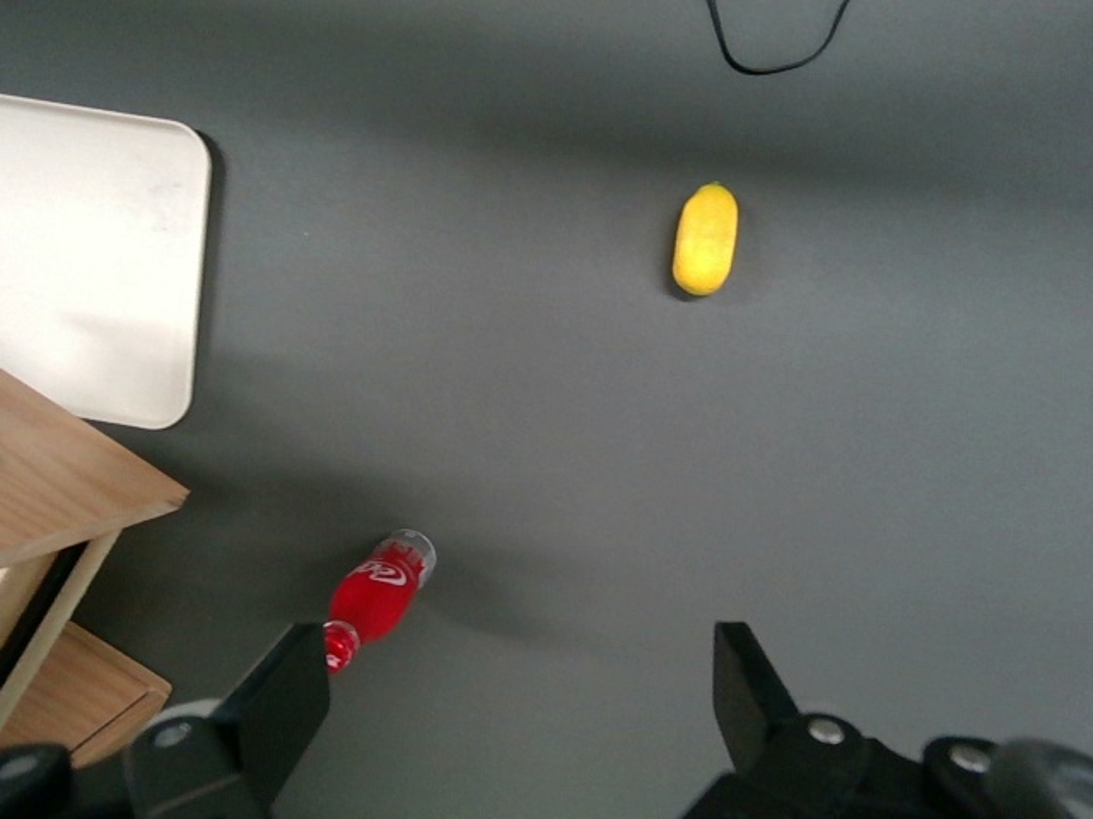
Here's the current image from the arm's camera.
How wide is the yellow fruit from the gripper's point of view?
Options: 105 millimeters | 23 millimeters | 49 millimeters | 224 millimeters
49 millimeters
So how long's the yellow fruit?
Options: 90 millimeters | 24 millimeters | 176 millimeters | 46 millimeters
90 millimeters
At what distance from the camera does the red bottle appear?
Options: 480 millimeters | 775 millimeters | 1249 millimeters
480 millimeters
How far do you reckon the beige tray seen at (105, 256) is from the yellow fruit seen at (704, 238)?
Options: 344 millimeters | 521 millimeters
521 millimeters
